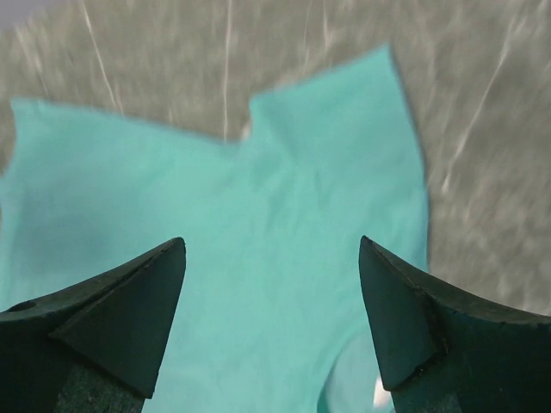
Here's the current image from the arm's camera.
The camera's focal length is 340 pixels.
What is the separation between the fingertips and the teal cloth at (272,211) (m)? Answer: 0.22
